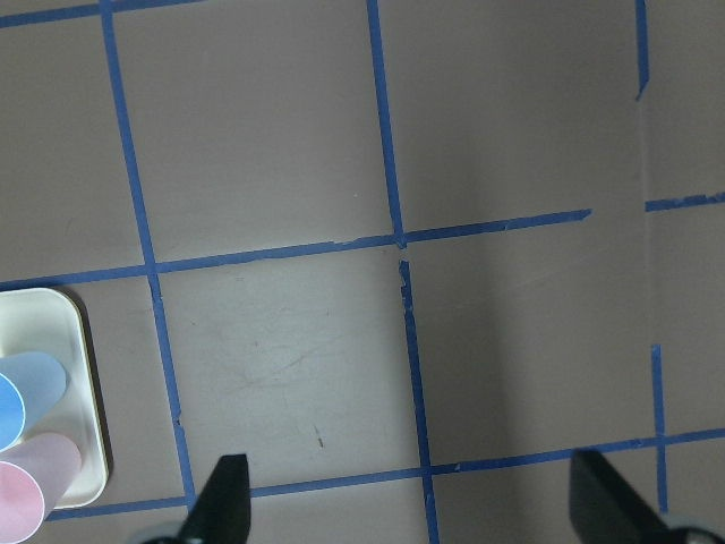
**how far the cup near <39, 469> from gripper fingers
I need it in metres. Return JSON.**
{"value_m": 0.442}

